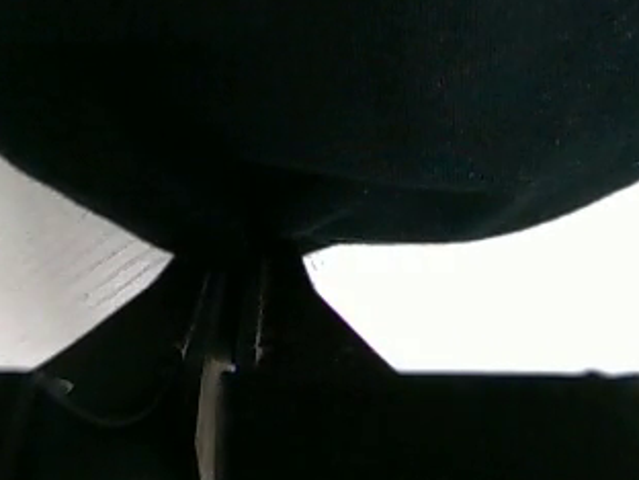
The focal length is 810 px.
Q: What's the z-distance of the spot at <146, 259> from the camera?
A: 0.147 metres
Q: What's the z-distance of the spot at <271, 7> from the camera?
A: 0.109 metres
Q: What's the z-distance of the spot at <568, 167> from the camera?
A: 0.155 metres
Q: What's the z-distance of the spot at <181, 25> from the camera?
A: 0.106 metres
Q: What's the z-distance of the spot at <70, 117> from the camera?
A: 0.111 metres
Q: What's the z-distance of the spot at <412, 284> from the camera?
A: 0.184 metres
